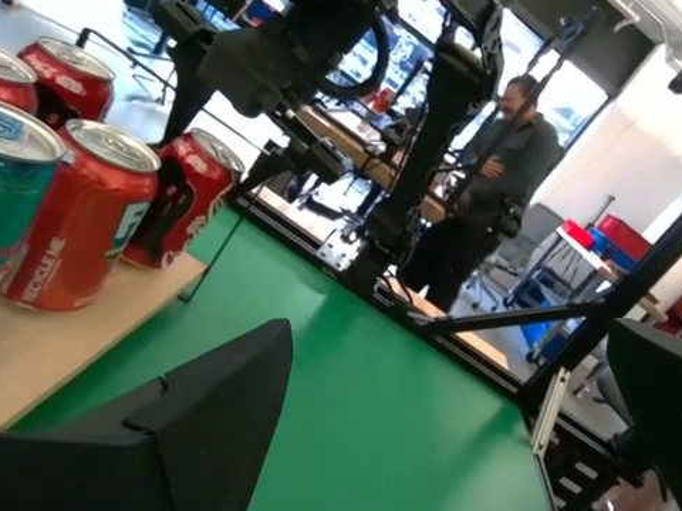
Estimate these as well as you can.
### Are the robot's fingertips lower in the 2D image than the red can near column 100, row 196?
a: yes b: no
a: yes

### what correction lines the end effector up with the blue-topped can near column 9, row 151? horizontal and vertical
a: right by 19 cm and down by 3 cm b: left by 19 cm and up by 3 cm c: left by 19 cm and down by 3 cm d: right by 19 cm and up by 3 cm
b: left by 19 cm and up by 3 cm

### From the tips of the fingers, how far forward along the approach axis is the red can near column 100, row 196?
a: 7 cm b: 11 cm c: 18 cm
c: 18 cm

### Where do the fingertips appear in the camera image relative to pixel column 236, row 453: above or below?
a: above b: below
a: above

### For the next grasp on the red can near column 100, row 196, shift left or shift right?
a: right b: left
b: left

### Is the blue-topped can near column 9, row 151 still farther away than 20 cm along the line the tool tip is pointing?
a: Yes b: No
b: No

